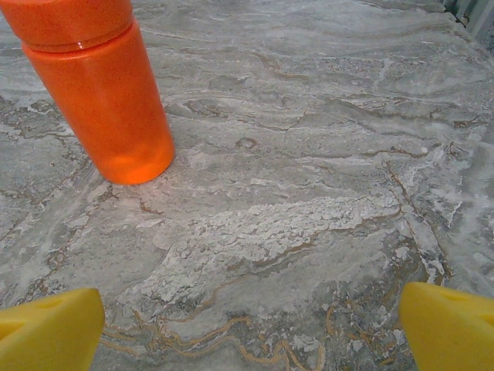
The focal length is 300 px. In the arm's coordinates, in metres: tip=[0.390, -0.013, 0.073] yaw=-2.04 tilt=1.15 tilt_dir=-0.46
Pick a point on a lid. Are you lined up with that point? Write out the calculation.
Lid: at (49, 25)
Spot straight below the gripper: (254, 344)
Gap right in the picture ≈ -0.076 m
Gap up in the picture ≈ 0.089 m
Picture right, in the arm's axes = (cos(yaw), sin(yaw)) = (cos(-2.04), sin(-2.04)) = (-0.452, -0.892)
Picture up, in the arm's axes = (-sin(yaw), cos(yaw)) = (0.892, -0.452)
Move = gap right × picture right + gap up × picture up = -0.076 × (-0.452, -0.892) + 0.089 × (0.892, -0.452) = (0.114, 0.028) m
Goal = tip + move = (0.390, -0.013) + (0.114, 0.028) = (0.504, 0.015) m
Length of the move = √(0.114² + 0.028²) = 0.117 m
Lined up (within 0.02 m)? 0.117 ≥ 0.02, so no
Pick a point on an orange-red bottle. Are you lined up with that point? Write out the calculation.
Orange-red bottle: at (82, 45)
Spot straight below the gripper: (254, 344)
Gap right in the picture ≈ -0.067 m
Gap up in the picture ≈ 0.093 m
Picture right, in the arm's axes = (cos(yaw), sin(yaw)) = (cos(-2.04), sin(-2.04)) = (-0.452, -0.892)
Picture up, in the arm's axes = (-sin(yaw), cos(yaw)) = (0.892, -0.452)
Move = gap right × picture right + gap up × picture up = -0.067 × (-0.452, -0.892) + 0.093 × (0.892, -0.452) = (0.113, 0.018) m
Goal = tip + move = (0.390, -0.013) + (0.113, 0.018) = (0.503, 0.005) m
Length of the move = √(0.113² + 0.018²) = 0.114 m
Lined up (within 0.02 m)? 0.114 ≥ 0.02, so no
